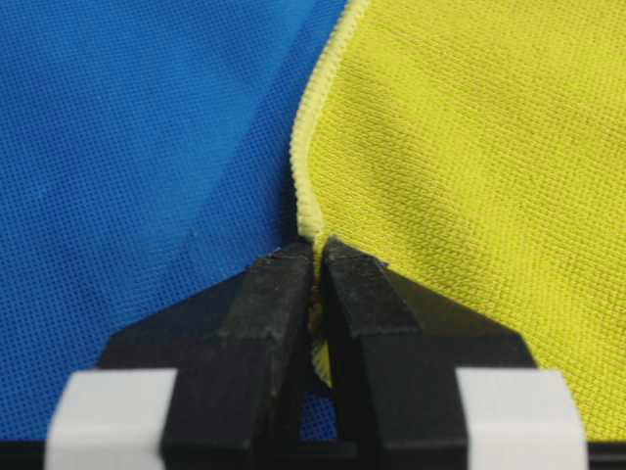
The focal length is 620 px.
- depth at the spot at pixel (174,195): 16.8 centimeters.
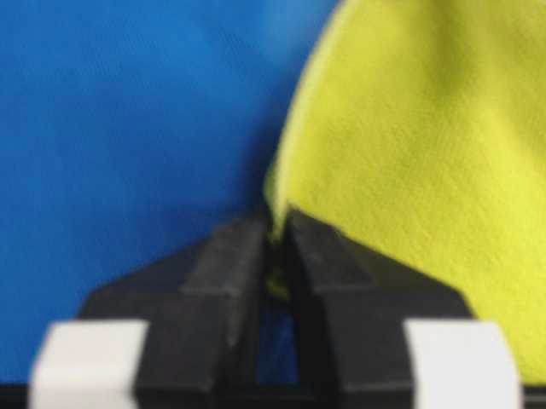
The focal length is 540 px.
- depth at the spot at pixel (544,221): 17.4 centimeters.
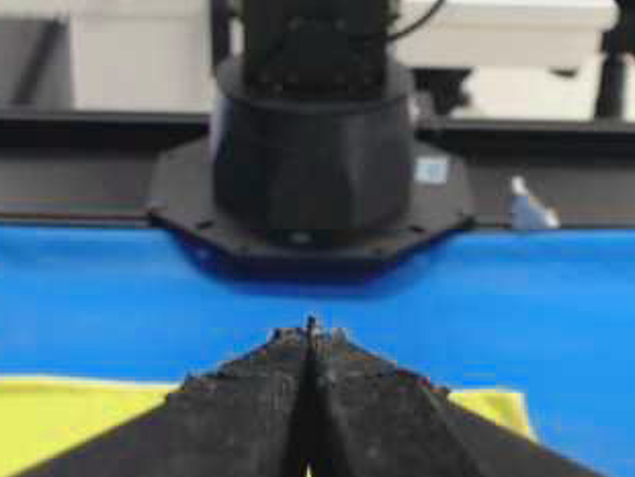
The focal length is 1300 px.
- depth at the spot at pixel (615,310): 74.8 centimeters.
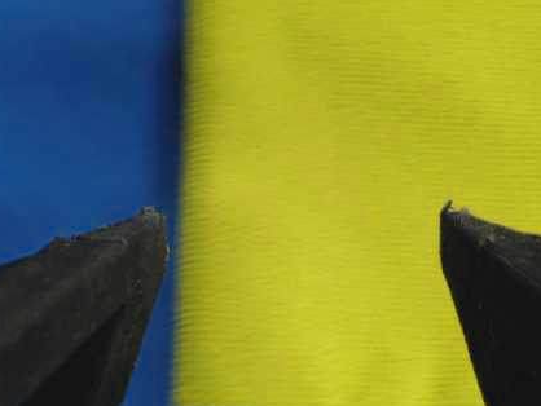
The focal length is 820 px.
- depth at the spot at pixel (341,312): 21.8 centimeters.
